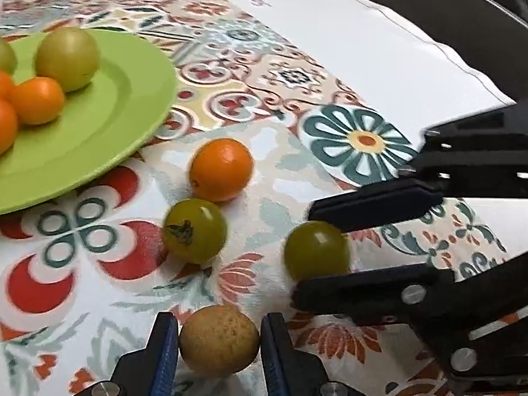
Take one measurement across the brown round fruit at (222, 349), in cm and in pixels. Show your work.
Real size ≈ 2.5 cm
Edges: (203, 307), (233, 373)
Size in the image = √((233 − 203)² + (373 − 307)²) = 72 px
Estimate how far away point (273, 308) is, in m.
0.160
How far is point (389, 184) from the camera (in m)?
0.137
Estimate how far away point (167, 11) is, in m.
0.365
